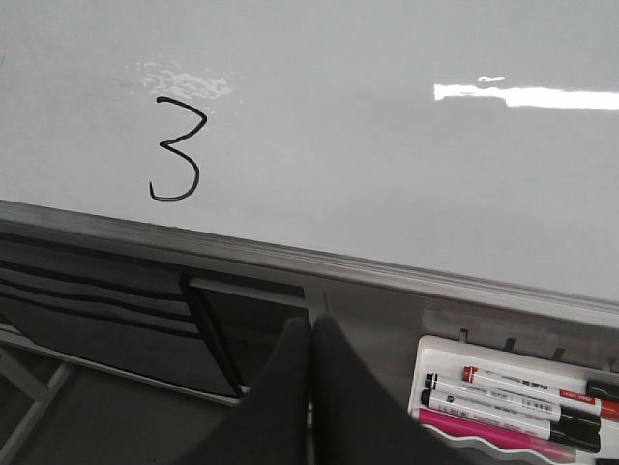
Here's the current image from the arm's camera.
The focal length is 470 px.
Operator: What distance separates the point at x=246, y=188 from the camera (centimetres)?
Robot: That's 36.7 centimetres.
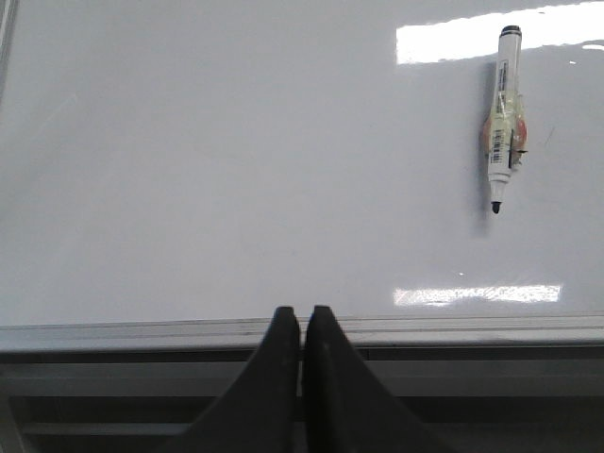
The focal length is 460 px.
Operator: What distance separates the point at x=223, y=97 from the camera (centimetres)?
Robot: That's 37.7 centimetres.
